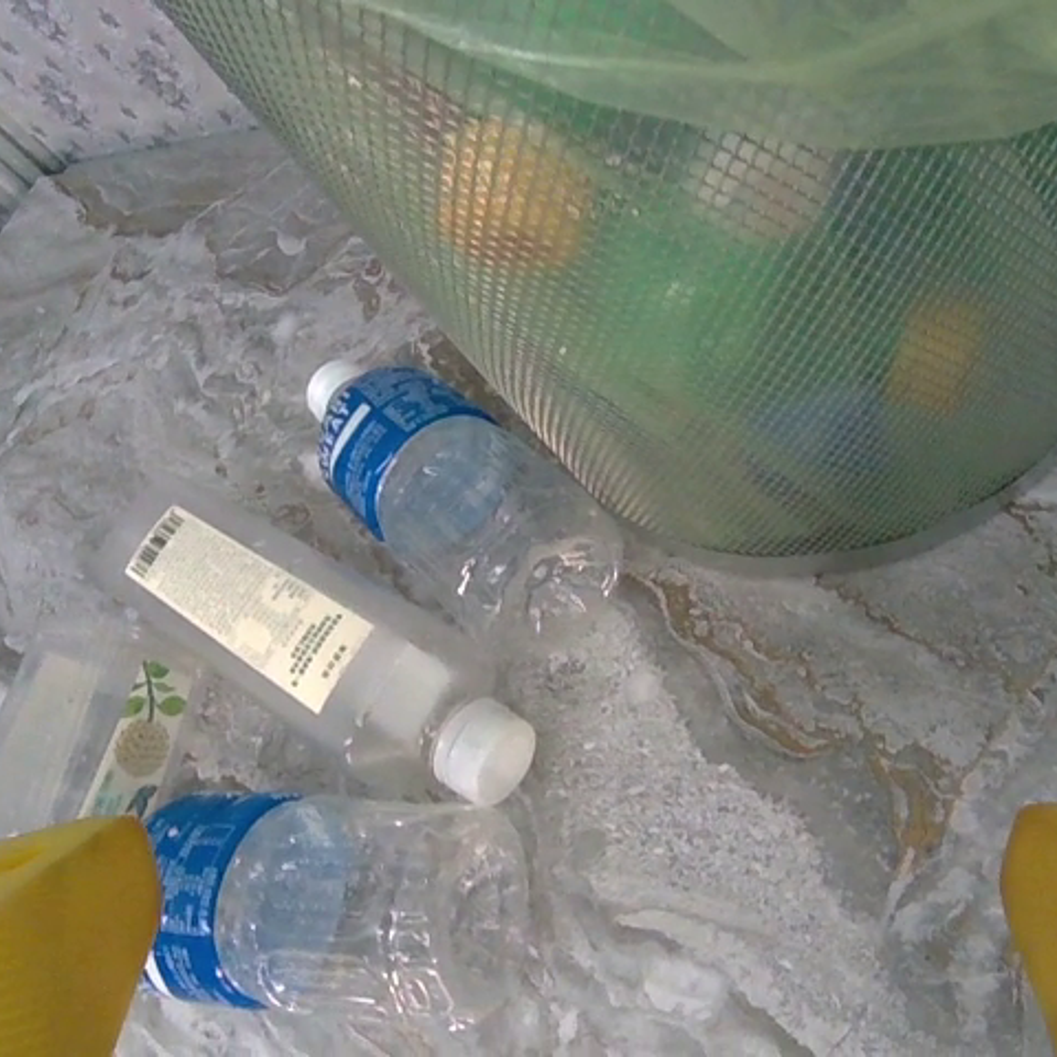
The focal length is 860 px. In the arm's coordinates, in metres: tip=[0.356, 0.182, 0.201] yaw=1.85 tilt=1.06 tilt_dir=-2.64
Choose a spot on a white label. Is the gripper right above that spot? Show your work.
White label: at (269, 617)
Where the gripper would land: (830, 985)
Error right in the picture ≈ -0.160 m
Error up in the picture ≈ 0.116 m
Picture right, in the arm's axes = (cos(yaw), sin(yaw)) = (cos(1.85), sin(1.85)) = (-0.276, 0.961)
Picture up, in the arm's axes = (-sin(yaw), cos(yaw)) = (-0.961, -0.276)
Move = error right × picture right + error up × picture up = -0.160 × (-0.276, 0.961) + 0.116 × (-0.961, -0.276) = (-0.067, -0.186) m
Goal = tip + move = (0.356, 0.182) + (-0.067, -0.186) = (0.289, -0.004) m
Distance to move = √((-0.067)² + (-0.186)²) = 0.198 m
Lined up (within 0.02 m)? 0.198 ≥ 0.02, so no
